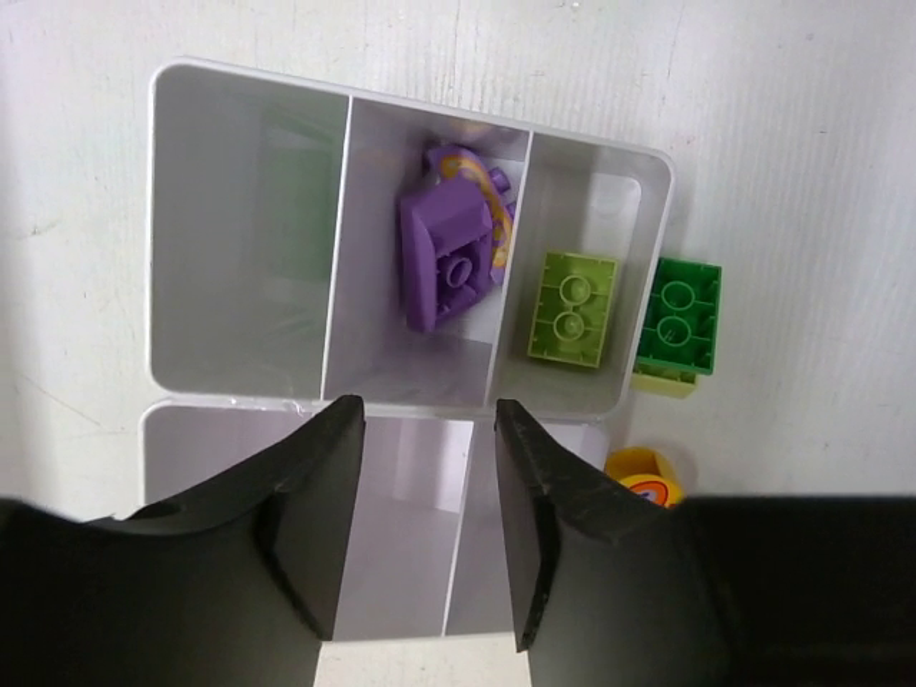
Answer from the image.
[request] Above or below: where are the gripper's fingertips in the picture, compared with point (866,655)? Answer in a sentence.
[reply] In the picture, the gripper's fingertips are above point (866,655).
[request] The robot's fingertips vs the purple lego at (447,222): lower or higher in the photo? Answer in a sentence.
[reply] In the photo, the robot's fingertips appear lower than the purple lego at (447,222).
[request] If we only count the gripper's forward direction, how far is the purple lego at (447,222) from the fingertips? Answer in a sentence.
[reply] Looking down the gripper's axis, the fingertips are behind the purple lego at (447,222) by 92 millimetres.
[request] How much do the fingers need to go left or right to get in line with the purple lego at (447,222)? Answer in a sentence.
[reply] To be in line with the purple lego at (447,222), the fingertips should slide 5 millimetres right.
